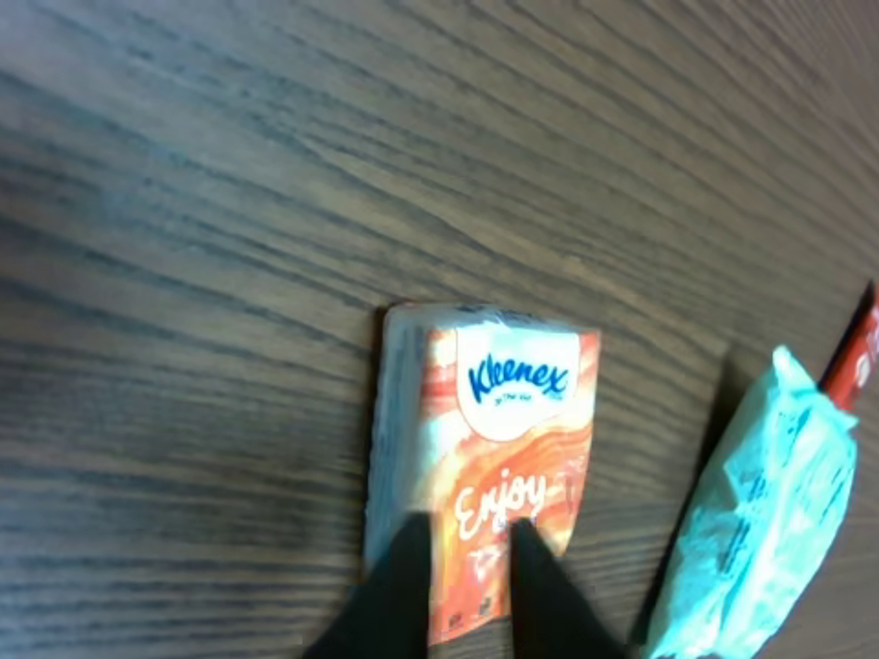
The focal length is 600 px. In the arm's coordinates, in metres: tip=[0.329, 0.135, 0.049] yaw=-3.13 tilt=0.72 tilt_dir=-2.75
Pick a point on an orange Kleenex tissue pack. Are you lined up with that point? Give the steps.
Orange Kleenex tissue pack: pixel (488, 412)
Going straight down, the gripper lands at: (322, 445)
Error right in the image ≈ 0.024 m
Error up in the image ≈ 0.011 m
Image right, in the arm's axes = (cos(yaw), sin(yaw)) = (cos(-3.13), sin(-3.13)) = (-1.000, -0.012)
Image up, in the arm's axes = (-sin(yaw), cos(yaw)) = (0.012, -1.000)
Move = error right × image right + error up × image up = 0.024 × (-1.000, -0.012) + 0.011 × (0.012, -1.000) = (-0.024, -0.011) m
Goal = tip + move = (0.329, 0.135) + (-0.024, -0.011) = (0.305, 0.124) m
Length of the move = √((-0.024)² + (-0.011)²) = 0.026 m
Lined up (within 0.02 m)? 0.026 ≥ 0.02, so no
